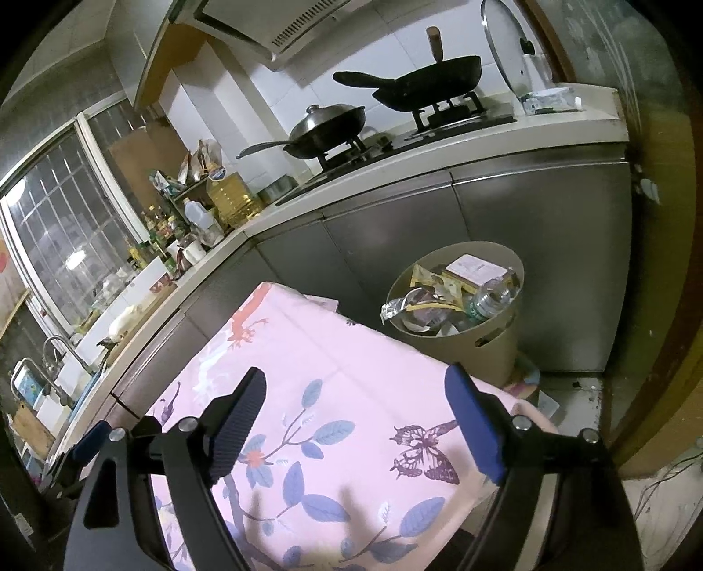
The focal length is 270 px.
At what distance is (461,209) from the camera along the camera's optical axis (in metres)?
0.49

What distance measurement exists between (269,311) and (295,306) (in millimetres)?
76

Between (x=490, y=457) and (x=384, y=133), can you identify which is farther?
(x=384, y=133)

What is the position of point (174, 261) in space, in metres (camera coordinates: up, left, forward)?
(0.186, 0.873, 1.090)

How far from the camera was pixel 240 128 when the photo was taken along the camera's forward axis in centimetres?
109.3

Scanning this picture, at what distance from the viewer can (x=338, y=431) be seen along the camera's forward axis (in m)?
0.25

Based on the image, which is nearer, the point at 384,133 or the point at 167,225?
the point at 384,133

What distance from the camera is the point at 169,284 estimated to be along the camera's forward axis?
1.01 m

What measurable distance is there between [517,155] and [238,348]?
0.62 meters

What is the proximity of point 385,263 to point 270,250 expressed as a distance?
1.512ft

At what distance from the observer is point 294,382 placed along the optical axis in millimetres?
334

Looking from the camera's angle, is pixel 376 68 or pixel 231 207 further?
pixel 231 207

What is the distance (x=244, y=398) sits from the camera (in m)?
0.10

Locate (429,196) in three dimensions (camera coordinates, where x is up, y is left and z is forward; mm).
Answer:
(209, -153, 506)

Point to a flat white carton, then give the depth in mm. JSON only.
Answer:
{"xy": [472, 269], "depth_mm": 383}

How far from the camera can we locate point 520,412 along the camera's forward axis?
195mm

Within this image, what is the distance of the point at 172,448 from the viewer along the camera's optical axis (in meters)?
0.06

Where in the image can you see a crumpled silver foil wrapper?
(402,304)

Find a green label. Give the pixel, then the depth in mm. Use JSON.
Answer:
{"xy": [472, 307], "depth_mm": 306}

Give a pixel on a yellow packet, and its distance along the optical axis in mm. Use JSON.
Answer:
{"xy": [433, 278], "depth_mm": 372}

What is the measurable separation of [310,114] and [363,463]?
90.7 centimetres
